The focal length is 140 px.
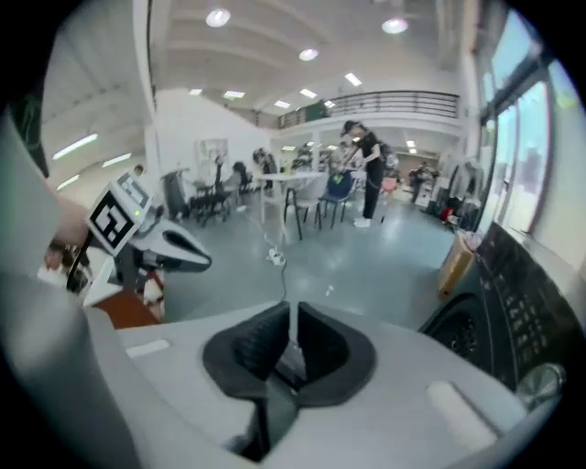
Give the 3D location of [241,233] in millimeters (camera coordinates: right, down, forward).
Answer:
(-763, -35, 1936)

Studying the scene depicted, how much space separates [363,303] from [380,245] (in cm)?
96.1

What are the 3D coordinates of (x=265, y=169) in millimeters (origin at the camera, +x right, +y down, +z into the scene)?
(-953, -2169, 4278)

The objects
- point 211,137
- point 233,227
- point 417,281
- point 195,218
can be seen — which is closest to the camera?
point 417,281

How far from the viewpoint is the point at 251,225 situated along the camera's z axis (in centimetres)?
212.6

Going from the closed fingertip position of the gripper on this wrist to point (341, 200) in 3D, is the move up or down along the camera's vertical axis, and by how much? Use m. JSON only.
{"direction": "up", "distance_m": 0.553}

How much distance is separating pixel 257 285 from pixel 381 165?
202.2 cm

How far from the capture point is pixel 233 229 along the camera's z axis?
80.46 inches

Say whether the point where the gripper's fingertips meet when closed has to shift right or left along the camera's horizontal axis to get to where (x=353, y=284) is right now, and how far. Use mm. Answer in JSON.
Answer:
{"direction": "right", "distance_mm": 511}

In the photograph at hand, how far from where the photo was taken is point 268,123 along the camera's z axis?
14.226 ft

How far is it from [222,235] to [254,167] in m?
3.57

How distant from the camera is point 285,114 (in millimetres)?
4209

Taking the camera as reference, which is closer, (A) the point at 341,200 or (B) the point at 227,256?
(B) the point at 227,256

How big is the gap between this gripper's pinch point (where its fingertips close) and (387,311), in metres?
1.10

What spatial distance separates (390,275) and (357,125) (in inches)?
73.05

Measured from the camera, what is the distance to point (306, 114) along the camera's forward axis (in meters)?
3.99

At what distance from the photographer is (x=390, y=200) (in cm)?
361.8

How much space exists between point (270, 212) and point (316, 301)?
202.4 centimetres

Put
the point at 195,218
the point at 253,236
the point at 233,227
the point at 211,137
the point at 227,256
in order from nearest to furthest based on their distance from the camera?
1. the point at 227,256
2. the point at 253,236
3. the point at 233,227
4. the point at 195,218
5. the point at 211,137

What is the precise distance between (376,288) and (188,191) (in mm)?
4292

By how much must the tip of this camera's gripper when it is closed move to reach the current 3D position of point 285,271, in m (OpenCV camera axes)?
(-0.073, 0.278, 1.137)

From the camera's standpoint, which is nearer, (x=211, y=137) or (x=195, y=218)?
(x=195, y=218)

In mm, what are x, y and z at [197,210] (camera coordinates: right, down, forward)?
(-2045, -536, 2567)

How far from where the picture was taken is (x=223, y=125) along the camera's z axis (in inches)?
126.52

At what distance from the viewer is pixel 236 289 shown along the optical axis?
1069mm

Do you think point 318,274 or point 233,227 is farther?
point 233,227

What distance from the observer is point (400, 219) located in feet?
7.62
